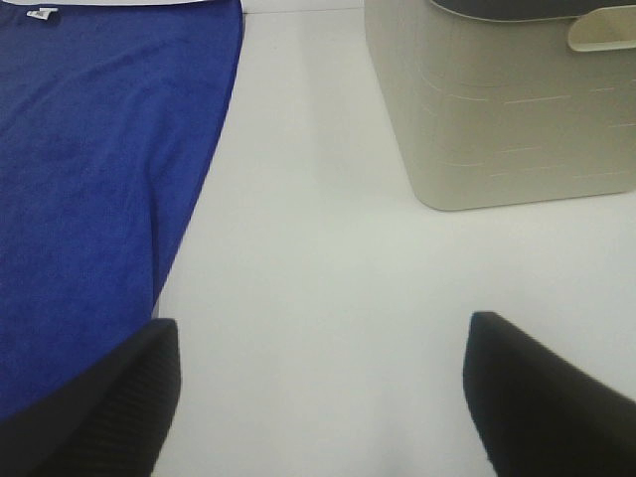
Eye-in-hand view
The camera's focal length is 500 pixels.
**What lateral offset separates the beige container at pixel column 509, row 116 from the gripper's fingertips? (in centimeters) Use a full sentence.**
Laterally, the beige container at pixel column 509, row 116 lies away from the gripper tips by 14cm to the right.

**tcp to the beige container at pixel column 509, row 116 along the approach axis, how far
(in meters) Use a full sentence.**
The forward offset of the beige container at pixel column 509, row 116 from the gripper's fingertips along the tool axis is 0.25m.

